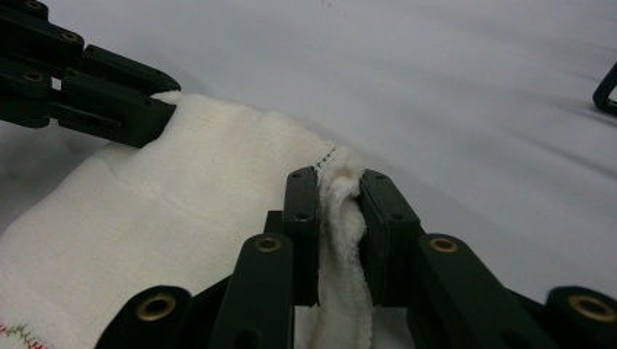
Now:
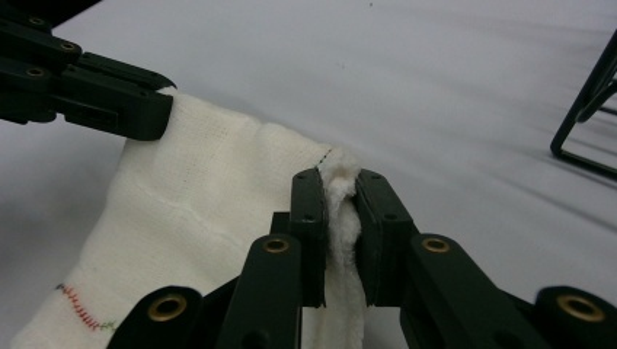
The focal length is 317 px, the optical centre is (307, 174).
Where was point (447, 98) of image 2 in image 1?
[459, 40]
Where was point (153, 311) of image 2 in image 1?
on the gripper
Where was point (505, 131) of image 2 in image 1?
[533, 79]
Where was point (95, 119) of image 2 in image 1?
moved
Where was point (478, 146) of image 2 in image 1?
[497, 98]
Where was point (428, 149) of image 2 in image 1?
[435, 102]
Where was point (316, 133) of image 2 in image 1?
[299, 85]
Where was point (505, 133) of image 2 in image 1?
[532, 81]
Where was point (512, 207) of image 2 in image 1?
[542, 173]
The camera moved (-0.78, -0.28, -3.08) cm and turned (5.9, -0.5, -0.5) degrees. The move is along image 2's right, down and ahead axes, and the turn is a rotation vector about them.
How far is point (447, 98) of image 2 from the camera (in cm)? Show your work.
Same point in image 1: (459, 40)
Lens distortion: small
Corrected for the turn = (459, 40) rotated by (-5.9, 0.5, 0.5) degrees = (458, 78)
Shift in y = 78 - 98 = -20 px
Pixels from centre = 78 - 174 = -96 px
Depth = (focal length * move down - pixels from centre * move ahead) / shift = (317 * (-0.28) - (-96) * (-3.08)) / (-20) = (-88.76 - 295.68) / (-20) = -384.44 / (-20) = 19.2 cm
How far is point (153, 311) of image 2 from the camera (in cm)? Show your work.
Same point in image 1: it moves with the camera, so can't triangulate
Depth by eye ≈ 5.3 cm
